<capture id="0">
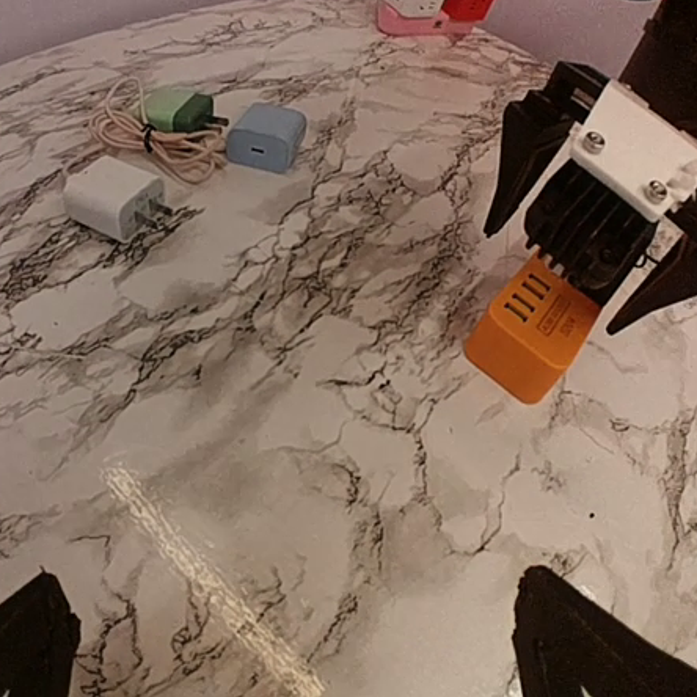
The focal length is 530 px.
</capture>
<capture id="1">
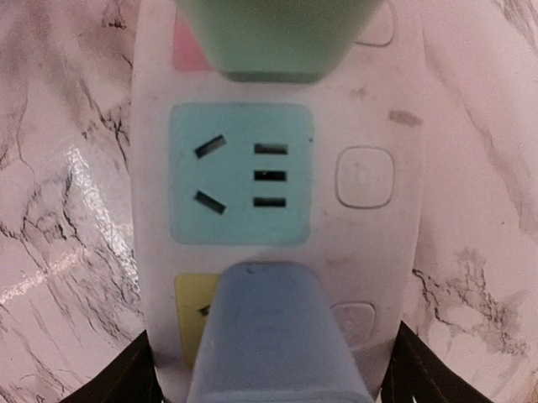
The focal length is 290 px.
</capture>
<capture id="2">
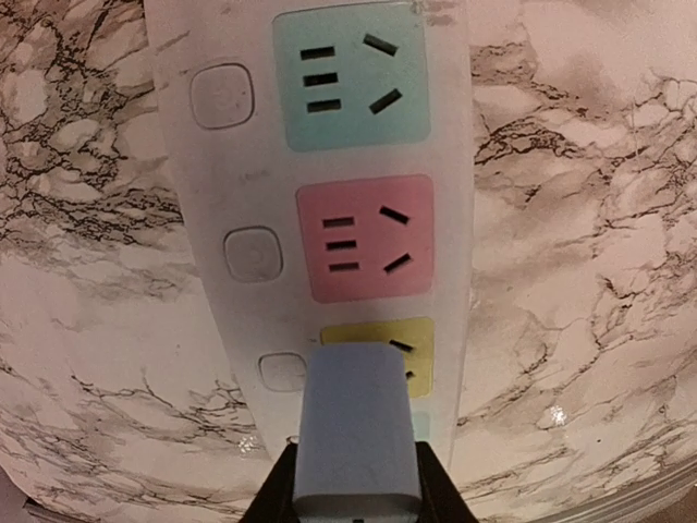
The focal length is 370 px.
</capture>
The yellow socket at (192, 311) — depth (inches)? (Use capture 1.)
2.8 in

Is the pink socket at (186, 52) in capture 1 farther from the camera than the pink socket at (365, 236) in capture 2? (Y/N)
N

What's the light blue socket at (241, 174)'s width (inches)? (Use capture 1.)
1.3 in

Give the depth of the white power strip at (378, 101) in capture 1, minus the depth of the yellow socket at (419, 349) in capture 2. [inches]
-1.8 in

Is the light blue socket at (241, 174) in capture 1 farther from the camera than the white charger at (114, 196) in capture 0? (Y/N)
N

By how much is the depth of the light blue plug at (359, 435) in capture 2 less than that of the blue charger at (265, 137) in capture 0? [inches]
9.5 in

